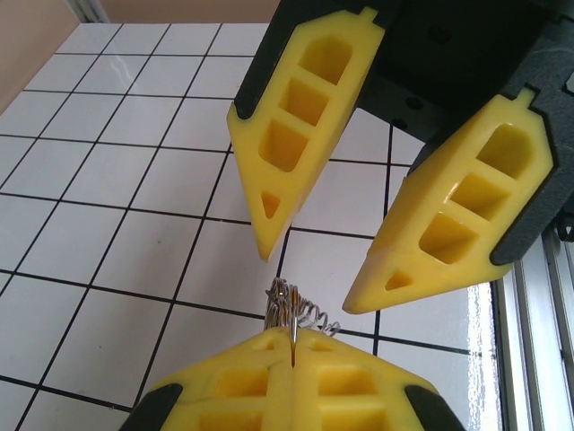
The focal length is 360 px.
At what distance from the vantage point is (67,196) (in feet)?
1.476

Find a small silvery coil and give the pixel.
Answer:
(289,310)

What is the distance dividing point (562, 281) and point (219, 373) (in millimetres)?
368

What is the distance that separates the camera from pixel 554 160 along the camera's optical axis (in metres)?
0.080

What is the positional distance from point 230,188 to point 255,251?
0.304 ft

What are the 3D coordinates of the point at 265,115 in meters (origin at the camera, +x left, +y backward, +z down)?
(0.005, -0.086, -0.025)

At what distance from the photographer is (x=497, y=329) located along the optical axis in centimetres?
30.7

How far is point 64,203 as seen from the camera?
44.4 cm

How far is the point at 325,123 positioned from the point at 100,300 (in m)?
0.364

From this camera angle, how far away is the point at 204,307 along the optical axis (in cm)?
35.1

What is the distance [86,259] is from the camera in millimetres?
396

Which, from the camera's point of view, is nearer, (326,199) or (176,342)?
(176,342)

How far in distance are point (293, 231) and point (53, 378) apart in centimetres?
27.1

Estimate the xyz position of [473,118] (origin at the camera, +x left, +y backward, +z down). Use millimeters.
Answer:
(-47, -88, -25)

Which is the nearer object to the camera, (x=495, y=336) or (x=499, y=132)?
(x=499, y=132)

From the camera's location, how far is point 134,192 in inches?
17.32

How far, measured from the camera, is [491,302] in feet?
1.050

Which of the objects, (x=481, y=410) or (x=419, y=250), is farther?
(x=481, y=410)
